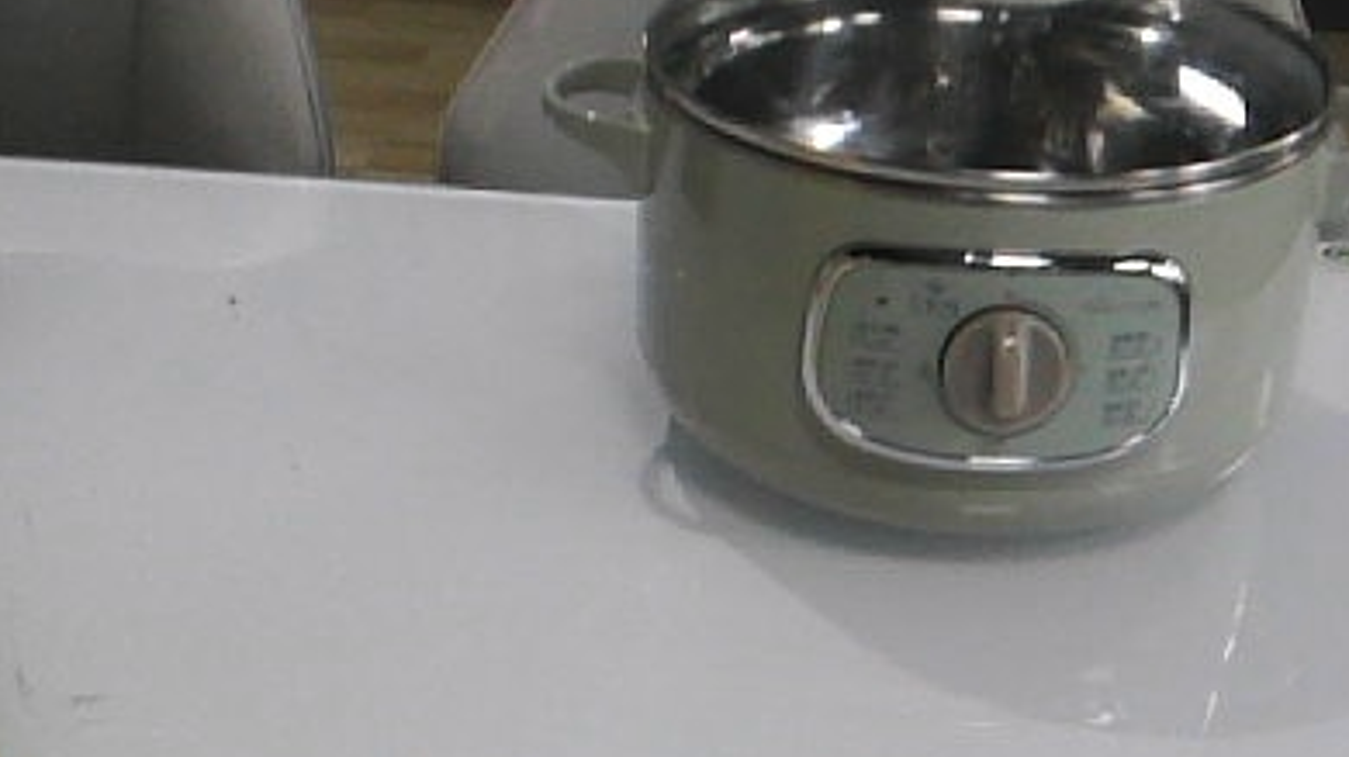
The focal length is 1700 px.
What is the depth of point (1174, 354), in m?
0.530
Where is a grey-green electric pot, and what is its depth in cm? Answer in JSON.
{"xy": [990, 198], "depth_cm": 49.4}
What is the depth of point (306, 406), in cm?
64.0
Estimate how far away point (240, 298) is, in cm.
70.7
